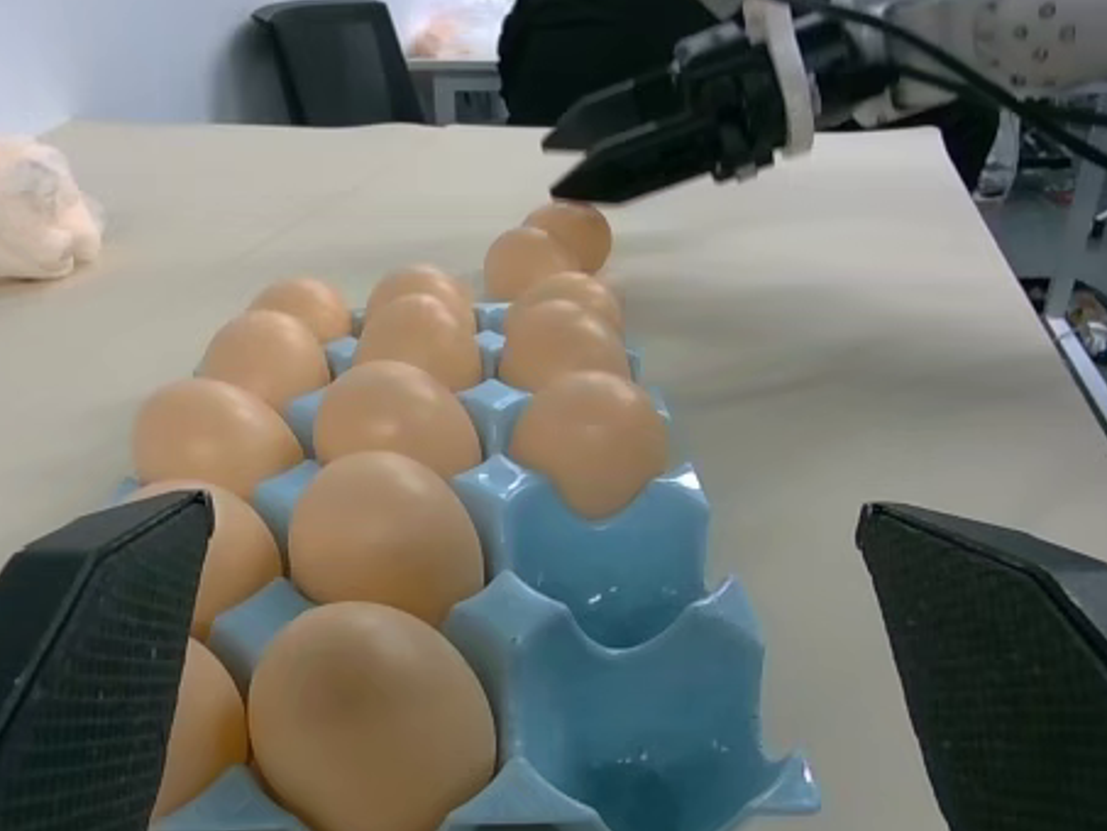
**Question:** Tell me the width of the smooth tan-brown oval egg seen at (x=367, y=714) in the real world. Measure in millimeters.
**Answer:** 31 millimeters or so.

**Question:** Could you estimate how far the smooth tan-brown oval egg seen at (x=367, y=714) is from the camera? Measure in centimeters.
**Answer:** Approximately 12.9 centimeters.

